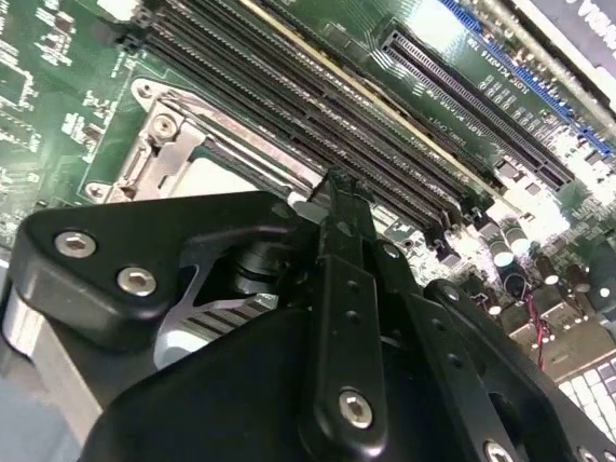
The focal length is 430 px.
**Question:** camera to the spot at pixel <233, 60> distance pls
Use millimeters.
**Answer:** 145 millimeters

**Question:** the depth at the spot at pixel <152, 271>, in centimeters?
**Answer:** 7.4 centimeters

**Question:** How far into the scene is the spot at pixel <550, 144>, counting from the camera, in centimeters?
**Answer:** 15.8 centimeters

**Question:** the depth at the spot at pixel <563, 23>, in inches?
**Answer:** 2.9 inches

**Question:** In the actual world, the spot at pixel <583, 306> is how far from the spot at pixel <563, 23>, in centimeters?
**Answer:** 16.3 centimeters

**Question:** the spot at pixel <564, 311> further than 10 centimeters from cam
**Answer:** yes

